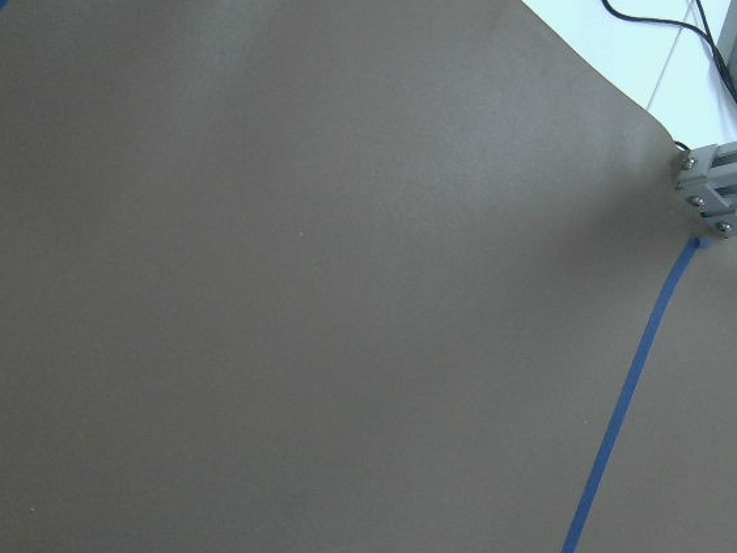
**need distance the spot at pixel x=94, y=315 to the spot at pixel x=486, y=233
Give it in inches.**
8.2 inches.

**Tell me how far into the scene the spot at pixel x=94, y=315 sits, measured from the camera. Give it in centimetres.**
26.7 centimetres.

